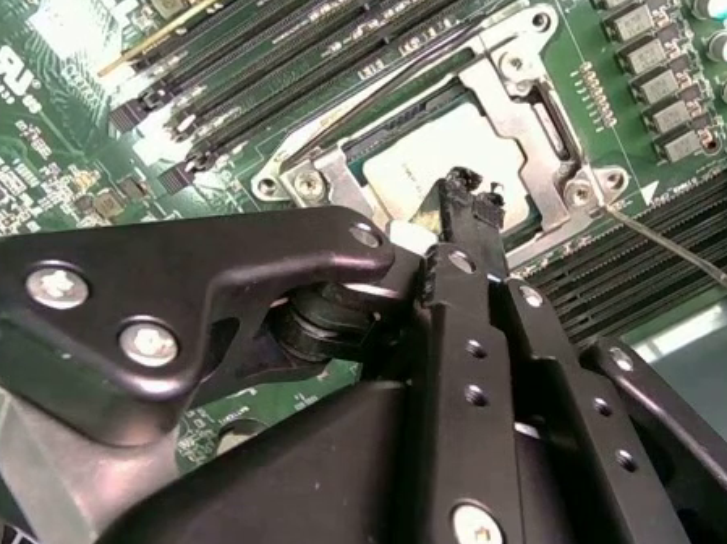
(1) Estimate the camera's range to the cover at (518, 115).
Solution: 18 cm
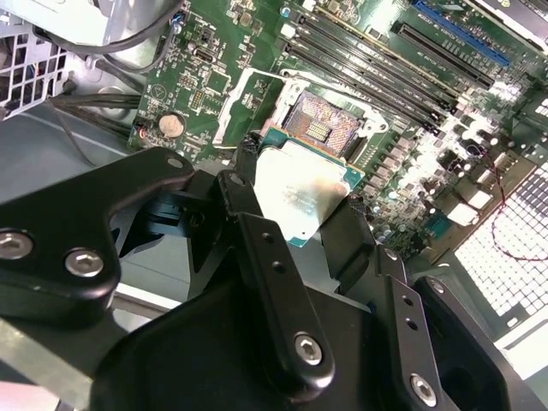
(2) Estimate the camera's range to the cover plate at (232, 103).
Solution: 28 cm
